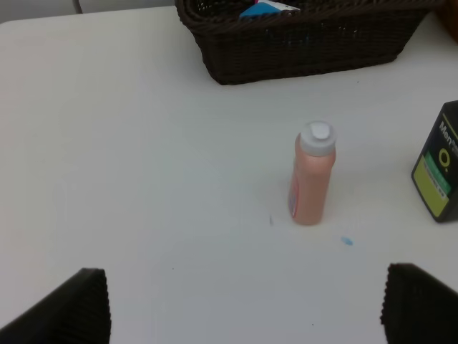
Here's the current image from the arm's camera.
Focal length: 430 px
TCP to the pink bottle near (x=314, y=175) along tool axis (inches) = 8.9
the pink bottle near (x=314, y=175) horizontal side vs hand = right
